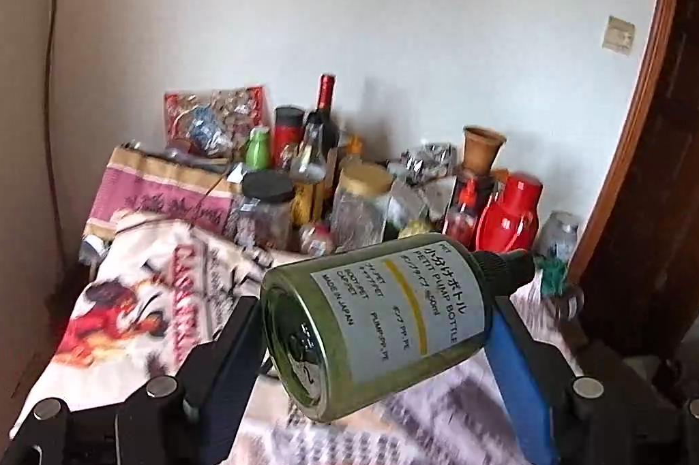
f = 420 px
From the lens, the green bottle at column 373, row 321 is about 9.1 centimetres away.
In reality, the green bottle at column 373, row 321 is 3.7 centimetres wide.
